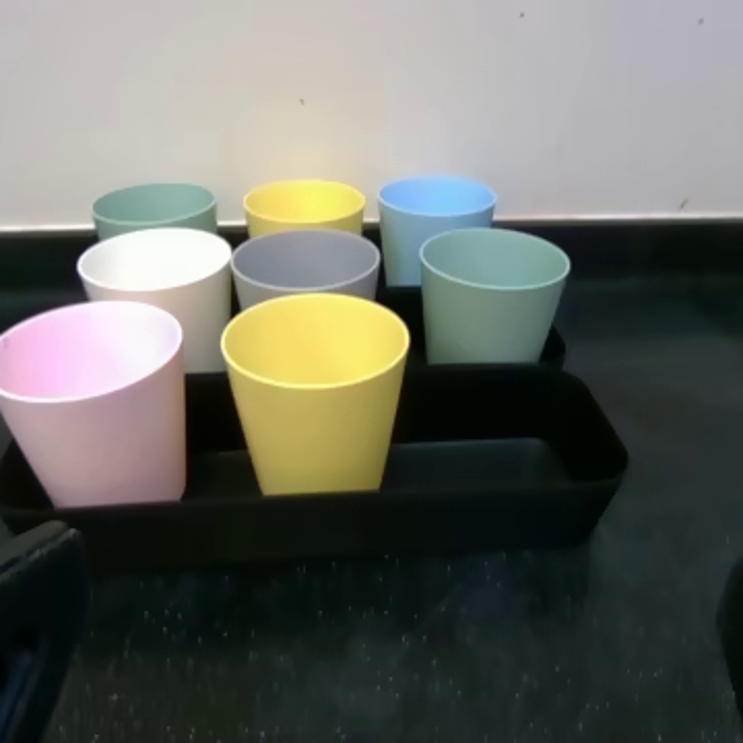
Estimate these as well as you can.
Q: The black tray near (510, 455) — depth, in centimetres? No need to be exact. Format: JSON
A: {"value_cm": 34}
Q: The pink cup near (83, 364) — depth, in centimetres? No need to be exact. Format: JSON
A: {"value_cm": 29}
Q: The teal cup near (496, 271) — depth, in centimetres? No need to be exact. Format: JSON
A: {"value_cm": 36}
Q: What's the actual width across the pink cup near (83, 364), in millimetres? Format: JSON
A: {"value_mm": 66}
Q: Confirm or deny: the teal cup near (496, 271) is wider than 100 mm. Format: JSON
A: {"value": false}
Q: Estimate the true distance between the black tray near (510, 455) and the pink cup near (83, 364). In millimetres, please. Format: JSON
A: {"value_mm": 206}
